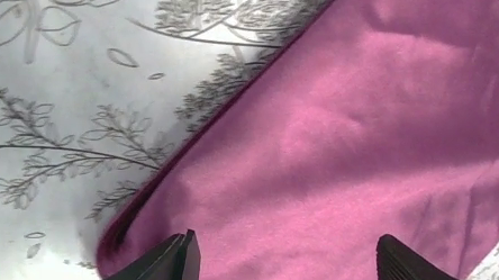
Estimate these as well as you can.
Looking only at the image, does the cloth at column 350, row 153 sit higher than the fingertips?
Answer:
Yes.
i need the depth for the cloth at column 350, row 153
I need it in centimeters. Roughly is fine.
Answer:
20 cm.
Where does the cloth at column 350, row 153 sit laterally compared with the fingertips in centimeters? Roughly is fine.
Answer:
3 cm to the right.
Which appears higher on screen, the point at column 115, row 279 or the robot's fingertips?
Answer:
The robot's fingertips.
